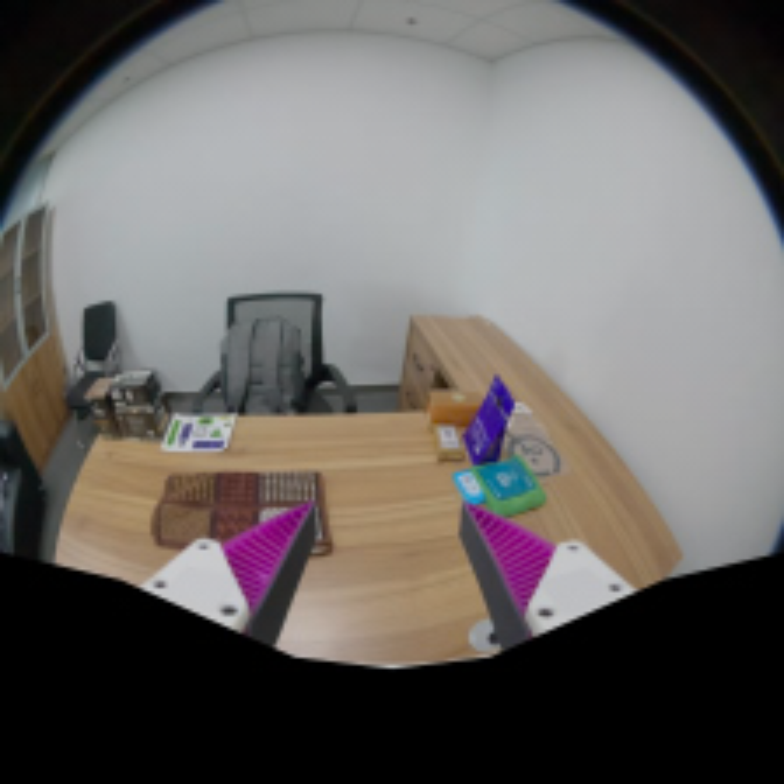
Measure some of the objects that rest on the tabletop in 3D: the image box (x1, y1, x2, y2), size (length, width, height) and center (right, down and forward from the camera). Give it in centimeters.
green book: [472, 455, 546, 518], [15.2, 12.2, 3.1], [26.2, 21.7, 62.7] cm

